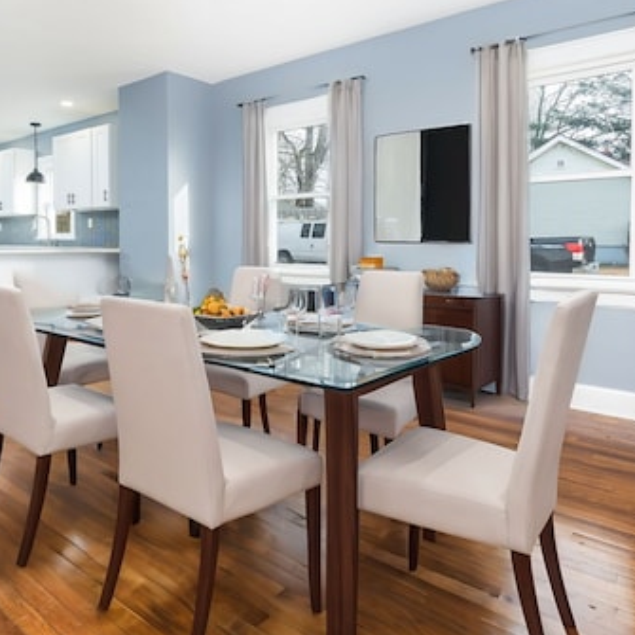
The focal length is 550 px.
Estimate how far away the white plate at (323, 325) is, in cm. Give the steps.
Opposite edges: (286, 322), (352, 325)
Physical size ≈ 25.4 cm
Apparent size = √((352 - 286)² + (325 - 322)²) = 66 px
Depth = focal length · physical size / apparent size = 550 · 25.4 / 66 = 211.7 cm
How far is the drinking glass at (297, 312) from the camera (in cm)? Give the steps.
Opposite edges: (300, 286), (293, 332)
Physical size ≈ 17.7 cm
Apparent size = √((300 - 293)² + (332 - 286)²) = 47 px
Depth = focal length · physical size / apparent size = 550 · 17.7 / 47 = 207.1 cm
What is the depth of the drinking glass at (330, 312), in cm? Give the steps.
Opposite edges: (327, 284), (331, 335)
Physical size ≈ 19.1 cm
Apparent size = √((331 - 327)² + (335 - 284)²) = 51 px
Depth = focal length · physical size / apparent size = 550 · 19.1 / 51 = 206.0 cm
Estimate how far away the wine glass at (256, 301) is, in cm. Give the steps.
Opposite edges: (260, 272), (255, 320)
Physical size ≈ 21.2 cm
Apparent size = √((260 - 255)² + (320 - 272)²) = 48 px
Depth = focal length · physical size / apparent size = 550 · 21.2 / 48 = 242.9 cm
